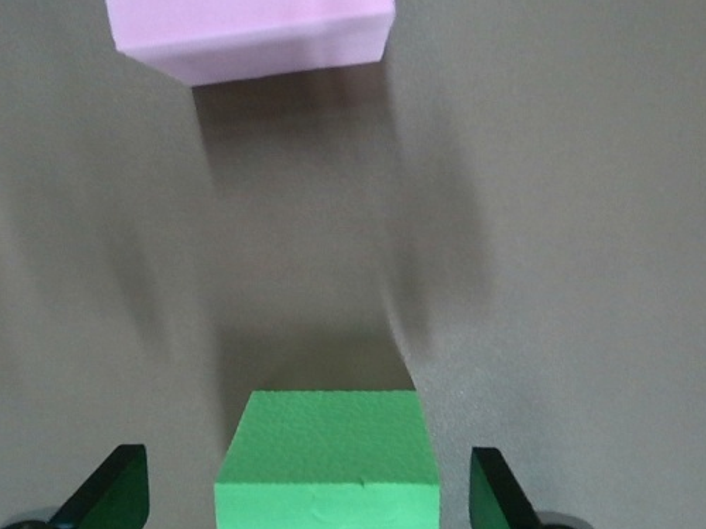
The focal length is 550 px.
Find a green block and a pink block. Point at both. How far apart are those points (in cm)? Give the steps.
Green block: at (328, 494), depth ≈ 14.3 cm
Pink block: at (212, 4), depth ≈ 11.9 cm
Difference in the image plane ≈ 11.9 cm
Depth difference = 14.3 − 11.9 = 2.4 cm
Straight-line distance = √(difference in the image plane² + depth difference²) = √(11.9² + 2.4²) = 12.1 cm
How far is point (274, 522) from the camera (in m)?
0.144
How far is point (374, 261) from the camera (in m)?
0.190
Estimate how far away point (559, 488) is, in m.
0.205
